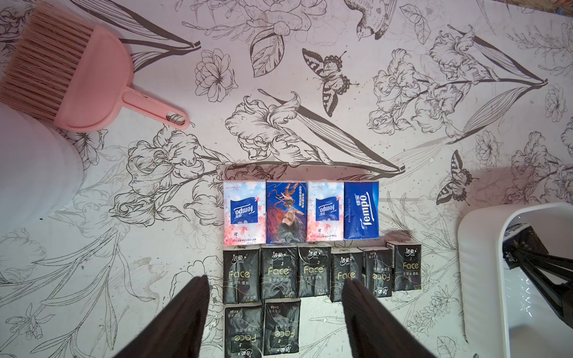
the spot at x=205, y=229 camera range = 26.4 centimetres.
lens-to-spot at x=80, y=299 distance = 23.9 centimetres.
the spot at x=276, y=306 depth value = 25.7 centimetres.
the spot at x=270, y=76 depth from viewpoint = 27.9 centimetres.
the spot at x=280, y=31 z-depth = 28.1 centimetres.
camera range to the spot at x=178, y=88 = 25.9 centimetres.
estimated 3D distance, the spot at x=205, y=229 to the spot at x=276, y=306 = 12.9 centimetres.
